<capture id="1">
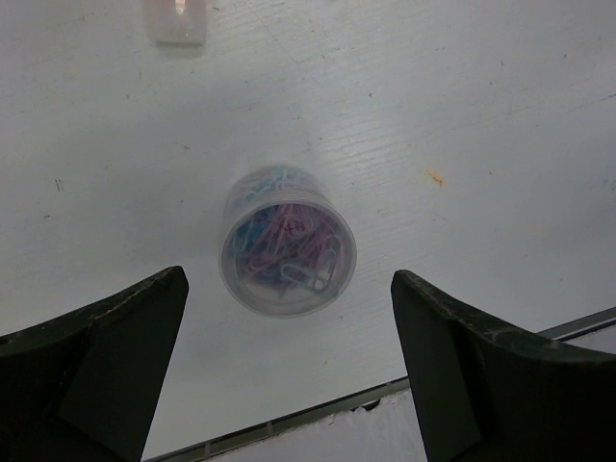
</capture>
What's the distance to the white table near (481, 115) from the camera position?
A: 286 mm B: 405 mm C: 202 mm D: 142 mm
C
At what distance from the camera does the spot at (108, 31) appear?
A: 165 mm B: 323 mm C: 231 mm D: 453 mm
A
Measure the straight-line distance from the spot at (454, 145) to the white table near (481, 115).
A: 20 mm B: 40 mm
A
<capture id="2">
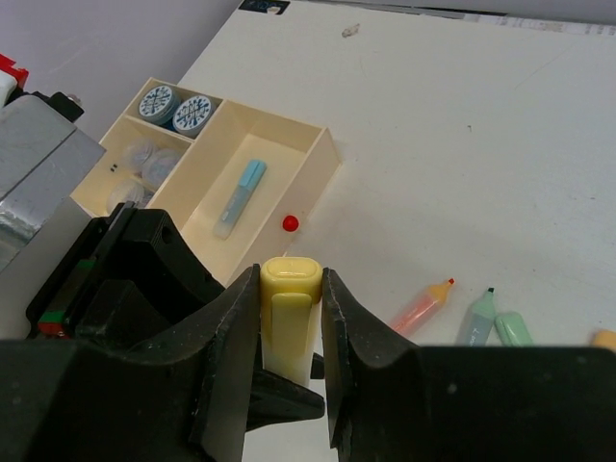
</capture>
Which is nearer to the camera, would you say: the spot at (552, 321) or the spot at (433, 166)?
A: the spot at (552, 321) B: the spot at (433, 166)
A
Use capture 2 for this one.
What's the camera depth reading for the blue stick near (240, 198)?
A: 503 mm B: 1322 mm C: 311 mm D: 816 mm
A
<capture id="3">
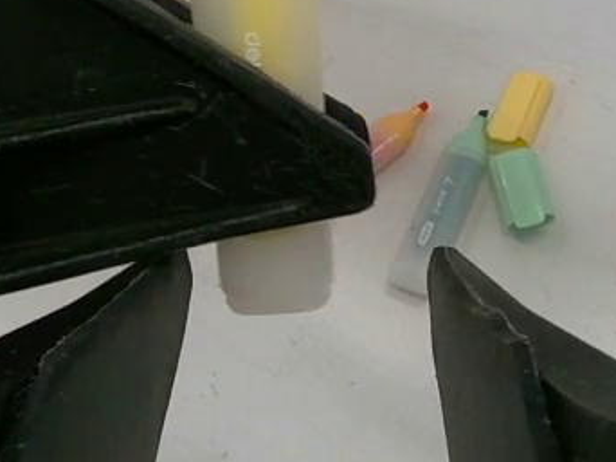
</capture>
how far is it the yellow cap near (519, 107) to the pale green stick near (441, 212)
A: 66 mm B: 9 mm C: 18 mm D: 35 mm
A
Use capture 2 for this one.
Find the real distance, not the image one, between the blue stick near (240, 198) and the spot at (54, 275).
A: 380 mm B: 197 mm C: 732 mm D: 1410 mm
A
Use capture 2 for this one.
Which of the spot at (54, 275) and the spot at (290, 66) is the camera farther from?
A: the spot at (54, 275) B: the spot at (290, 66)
B
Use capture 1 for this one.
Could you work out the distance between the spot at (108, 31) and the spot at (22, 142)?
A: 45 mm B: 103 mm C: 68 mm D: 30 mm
C
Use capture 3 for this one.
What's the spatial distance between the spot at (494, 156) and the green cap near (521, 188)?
27 mm
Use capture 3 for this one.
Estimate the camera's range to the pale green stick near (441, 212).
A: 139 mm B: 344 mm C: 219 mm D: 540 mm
B
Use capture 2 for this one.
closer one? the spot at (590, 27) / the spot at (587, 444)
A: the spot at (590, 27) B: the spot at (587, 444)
B
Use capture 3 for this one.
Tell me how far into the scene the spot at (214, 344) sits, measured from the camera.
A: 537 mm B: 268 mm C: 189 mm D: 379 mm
D
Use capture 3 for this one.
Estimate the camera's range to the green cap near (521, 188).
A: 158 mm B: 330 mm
B
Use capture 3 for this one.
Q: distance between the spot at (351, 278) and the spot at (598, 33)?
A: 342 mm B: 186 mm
B
